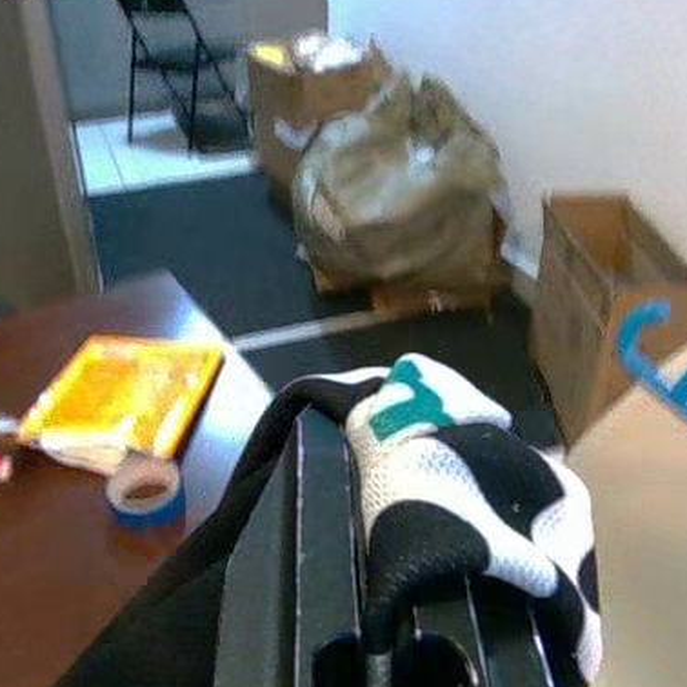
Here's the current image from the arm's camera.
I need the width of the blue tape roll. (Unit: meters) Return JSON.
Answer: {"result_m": 0.046}
